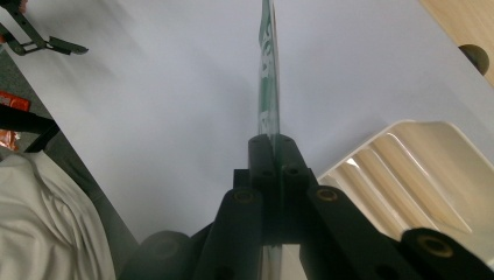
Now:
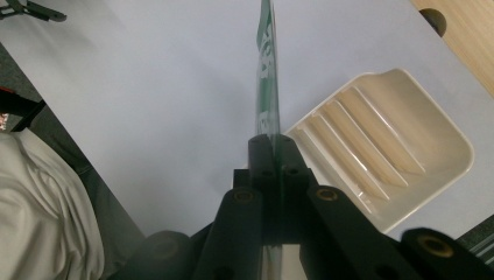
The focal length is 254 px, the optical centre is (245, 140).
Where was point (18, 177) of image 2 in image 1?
[31, 206]
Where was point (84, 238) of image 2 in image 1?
[97, 268]
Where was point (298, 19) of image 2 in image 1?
[329, 55]
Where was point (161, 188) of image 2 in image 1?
[180, 227]
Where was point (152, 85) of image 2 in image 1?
[173, 120]
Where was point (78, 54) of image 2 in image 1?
[98, 84]
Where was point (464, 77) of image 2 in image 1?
out of view
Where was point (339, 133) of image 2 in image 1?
[371, 178]
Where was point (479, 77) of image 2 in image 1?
out of view
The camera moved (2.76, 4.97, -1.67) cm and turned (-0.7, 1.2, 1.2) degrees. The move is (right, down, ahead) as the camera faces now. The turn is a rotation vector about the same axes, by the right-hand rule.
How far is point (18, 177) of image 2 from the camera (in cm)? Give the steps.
Match in image 1: (31, 206)
Lens distortion: small
Corrected for the turn = (31, 206) rotated by (0.7, -1.2, -1.2) degrees = (24, 208)
Parallax in y = 208 − 177 = 31 px
Pixels from centre = 208 − 140 = 68 px
Depth = (focal length × move down − pixels from centre × move ahead) / parallax = (254 × 4.97 − 68 × (-1.67)) / 31 = (1262.38 − (-113.56)) / 31 = 1375.94 / 31 = 44.4 cm
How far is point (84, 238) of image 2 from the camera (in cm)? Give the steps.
Match in image 1: (97, 268)
Lens distortion: small
Corrected for the turn = (97, 268) rotated by (0.7, -1.2, -1.2) degrees = (93, 269)
Parallax in y = 269 − 238 = 31 px
Pixels from centre = 269 − 140 = 129 px
Depth = (focal length × move down − pixels from centre × move ahead) / parallax = (254 × 4.97 − 129 × (-1.67)) / 31 = (1262.38 − (-215.43)) / 31 = 1477.81 / 31 = 47.7 cm
